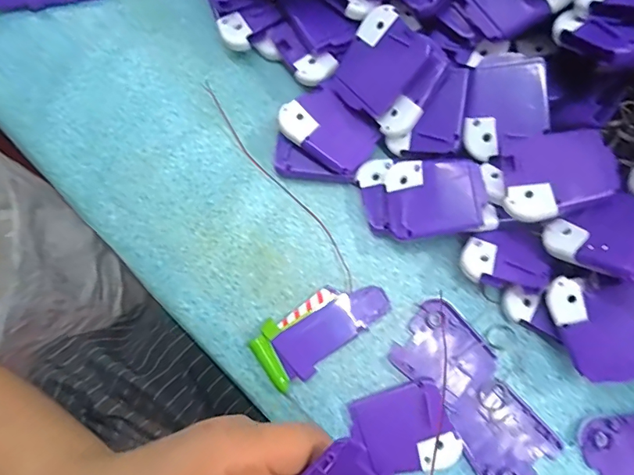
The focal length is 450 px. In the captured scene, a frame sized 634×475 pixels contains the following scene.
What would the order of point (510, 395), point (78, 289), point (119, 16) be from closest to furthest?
point (510, 395) < point (119, 16) < point (78, 289)

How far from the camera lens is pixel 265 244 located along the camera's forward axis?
1.039 ft

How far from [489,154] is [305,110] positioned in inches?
4.92

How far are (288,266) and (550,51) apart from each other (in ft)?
0.742

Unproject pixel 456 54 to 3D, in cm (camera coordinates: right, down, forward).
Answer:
(9.2, -12.0, 29.2)

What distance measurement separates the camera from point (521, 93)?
0.275 meters

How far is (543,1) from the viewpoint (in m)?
0.253

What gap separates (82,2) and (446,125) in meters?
0.299

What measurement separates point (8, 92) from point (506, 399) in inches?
16.38

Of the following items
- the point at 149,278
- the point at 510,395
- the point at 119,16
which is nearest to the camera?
the point at 510,395

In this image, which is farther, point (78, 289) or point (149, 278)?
point (78, 289)

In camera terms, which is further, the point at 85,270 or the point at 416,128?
the point at 85,270

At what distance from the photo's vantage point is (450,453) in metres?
0.270

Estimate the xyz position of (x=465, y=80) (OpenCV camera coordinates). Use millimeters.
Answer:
(97, -103, 288)

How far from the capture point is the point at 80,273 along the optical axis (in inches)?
28.64

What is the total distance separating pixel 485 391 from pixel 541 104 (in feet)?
0.607

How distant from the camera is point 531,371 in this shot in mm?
284

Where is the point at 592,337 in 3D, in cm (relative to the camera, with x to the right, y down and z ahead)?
(16.1, 5.8, 25.3)

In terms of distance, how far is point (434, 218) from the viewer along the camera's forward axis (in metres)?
0.278

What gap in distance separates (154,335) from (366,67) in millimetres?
278

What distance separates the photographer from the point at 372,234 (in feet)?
1.024

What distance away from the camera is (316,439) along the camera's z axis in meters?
0.196

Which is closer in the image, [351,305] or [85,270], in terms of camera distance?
[351,305]
